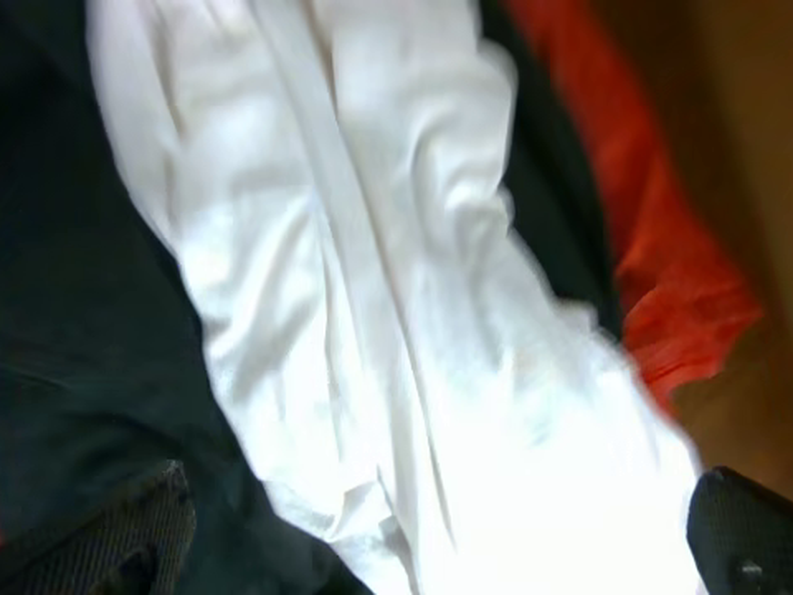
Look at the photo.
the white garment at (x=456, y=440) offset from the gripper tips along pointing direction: 78 mm.
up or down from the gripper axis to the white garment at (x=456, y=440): Down.
